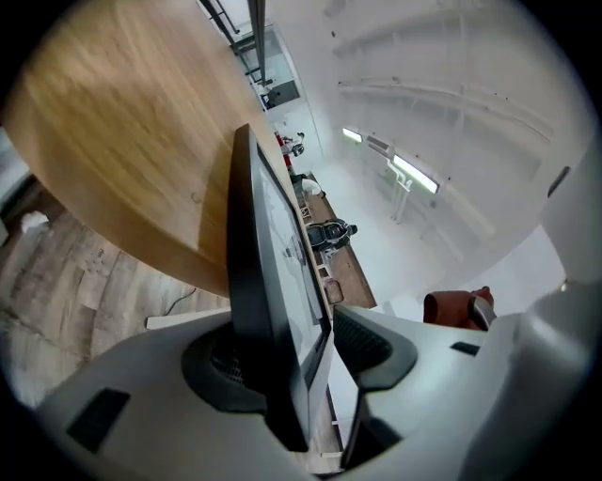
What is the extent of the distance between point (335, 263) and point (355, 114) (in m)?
5.12

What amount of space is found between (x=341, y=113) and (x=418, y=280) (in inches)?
246.92

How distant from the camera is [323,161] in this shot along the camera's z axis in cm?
600.8

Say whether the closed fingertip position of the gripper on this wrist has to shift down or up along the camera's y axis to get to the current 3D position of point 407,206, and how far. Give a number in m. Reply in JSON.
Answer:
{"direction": "up", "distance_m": 0.920}

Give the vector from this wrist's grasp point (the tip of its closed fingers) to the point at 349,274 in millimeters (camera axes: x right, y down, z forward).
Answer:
(1203, 838, 3182)

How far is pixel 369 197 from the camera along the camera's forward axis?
4216mm

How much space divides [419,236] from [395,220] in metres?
0.78

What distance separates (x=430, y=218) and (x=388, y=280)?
1.76 meters

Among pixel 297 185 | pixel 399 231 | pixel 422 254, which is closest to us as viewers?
pixel 422 254

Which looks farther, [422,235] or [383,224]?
[383,224]

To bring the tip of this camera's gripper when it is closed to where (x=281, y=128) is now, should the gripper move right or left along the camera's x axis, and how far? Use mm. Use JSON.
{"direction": "left", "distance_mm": 682}

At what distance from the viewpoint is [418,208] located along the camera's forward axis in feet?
9.52

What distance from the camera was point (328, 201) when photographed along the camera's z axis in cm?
474.4

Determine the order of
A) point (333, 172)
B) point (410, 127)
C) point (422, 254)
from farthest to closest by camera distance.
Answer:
point (333, 172) > point (422, 254) > point (410, 127)

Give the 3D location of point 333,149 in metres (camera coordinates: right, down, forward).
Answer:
(1.503, -3.930, 5.634)

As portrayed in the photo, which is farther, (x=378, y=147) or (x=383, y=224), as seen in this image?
(x=383, y=224)

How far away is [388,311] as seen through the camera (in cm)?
236.6

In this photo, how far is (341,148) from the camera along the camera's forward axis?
18.438ft

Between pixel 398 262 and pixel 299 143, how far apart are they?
187.52 inches

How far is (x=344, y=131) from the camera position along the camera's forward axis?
419.3cm

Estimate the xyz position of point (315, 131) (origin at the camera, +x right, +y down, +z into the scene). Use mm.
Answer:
(653, -4366, 4966)

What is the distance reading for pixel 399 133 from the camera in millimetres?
2592

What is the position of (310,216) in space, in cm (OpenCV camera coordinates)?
(37.0, -70.9, 458.8)

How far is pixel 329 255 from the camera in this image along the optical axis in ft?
11.76

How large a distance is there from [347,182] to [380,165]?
1.51 m

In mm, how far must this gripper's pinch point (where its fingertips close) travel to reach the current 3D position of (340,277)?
3480
